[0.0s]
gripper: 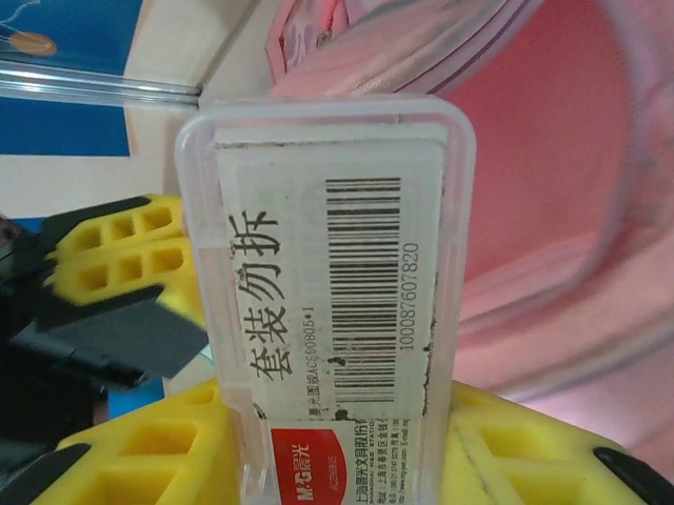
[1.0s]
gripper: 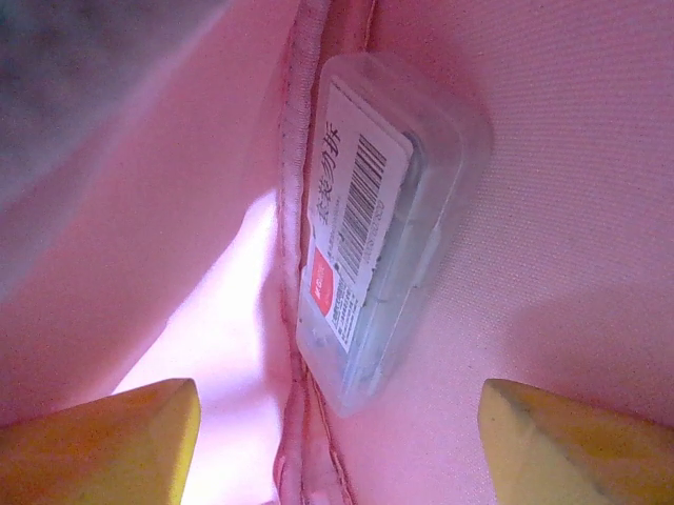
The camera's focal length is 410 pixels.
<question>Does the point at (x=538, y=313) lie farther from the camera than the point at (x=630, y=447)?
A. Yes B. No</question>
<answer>A</answer>
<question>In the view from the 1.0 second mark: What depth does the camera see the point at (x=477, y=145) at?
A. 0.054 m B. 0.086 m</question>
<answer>B</answer>
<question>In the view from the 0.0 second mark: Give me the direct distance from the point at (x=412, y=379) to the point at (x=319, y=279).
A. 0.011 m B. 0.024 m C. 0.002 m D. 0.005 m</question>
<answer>B</answer>
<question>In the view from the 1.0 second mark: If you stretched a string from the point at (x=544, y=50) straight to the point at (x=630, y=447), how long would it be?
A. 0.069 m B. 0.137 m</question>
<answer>A</answer>
